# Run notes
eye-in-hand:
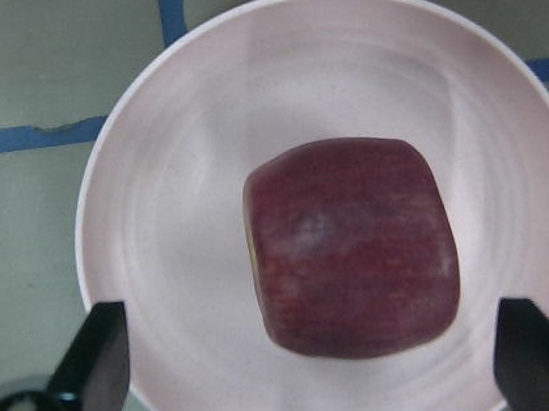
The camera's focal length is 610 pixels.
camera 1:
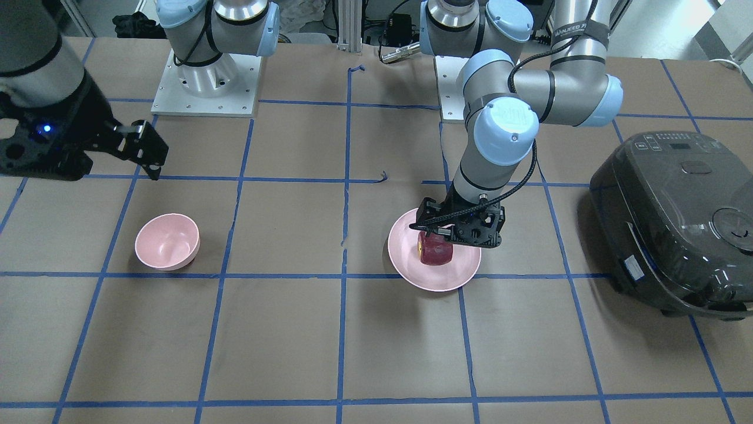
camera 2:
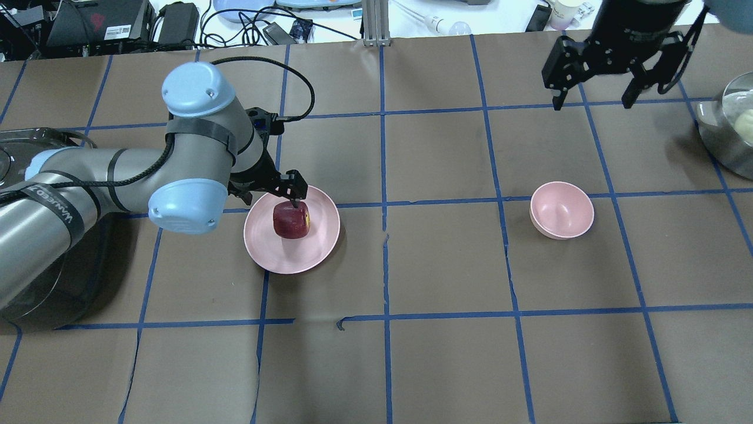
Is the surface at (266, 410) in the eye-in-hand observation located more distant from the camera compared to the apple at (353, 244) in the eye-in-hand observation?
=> yes
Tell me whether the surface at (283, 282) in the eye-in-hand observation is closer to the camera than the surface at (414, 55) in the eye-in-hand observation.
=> yes
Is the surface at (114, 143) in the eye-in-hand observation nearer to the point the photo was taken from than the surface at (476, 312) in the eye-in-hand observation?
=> yes
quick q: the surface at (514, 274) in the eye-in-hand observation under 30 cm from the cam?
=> yes
